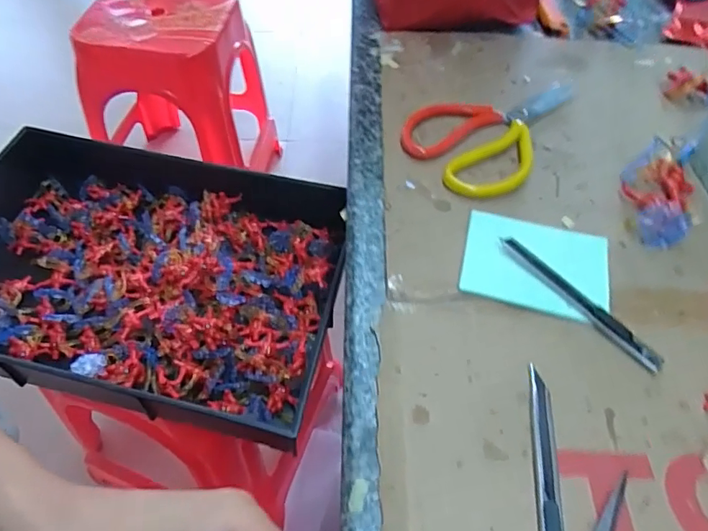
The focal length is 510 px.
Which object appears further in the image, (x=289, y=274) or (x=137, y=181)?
(x=137, y=181)

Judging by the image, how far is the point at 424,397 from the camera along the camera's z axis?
309 millimetres

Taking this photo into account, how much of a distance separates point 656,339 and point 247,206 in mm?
507

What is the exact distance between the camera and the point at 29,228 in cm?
65.1

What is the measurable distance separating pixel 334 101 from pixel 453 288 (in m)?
1.454

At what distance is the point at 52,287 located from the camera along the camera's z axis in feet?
1.989

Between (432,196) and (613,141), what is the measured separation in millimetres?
180

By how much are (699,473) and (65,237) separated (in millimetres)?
713

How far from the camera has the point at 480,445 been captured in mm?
294

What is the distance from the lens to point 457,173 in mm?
422

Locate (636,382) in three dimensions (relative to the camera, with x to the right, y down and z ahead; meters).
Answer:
(0.175, 0.073, 0.323)

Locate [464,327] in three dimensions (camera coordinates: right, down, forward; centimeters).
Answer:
(7.2, 4.1, 33.7)

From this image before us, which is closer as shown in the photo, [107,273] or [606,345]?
[606,345]

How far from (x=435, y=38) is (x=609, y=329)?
0.369 meters

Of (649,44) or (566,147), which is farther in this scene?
(649,44)

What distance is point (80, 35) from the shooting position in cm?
102.6

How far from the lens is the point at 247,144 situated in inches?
64.58

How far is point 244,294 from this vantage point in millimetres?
598

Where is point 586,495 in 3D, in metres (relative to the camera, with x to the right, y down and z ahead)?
(0.126, 0.124, 0.280)

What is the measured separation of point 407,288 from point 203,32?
0.923m

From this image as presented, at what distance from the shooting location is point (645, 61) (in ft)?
1.791

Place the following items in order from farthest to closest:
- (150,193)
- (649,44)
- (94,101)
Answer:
(94,101), (150,193), (649,44)

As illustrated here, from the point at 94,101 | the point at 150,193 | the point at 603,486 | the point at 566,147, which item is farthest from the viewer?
the point at 94,101
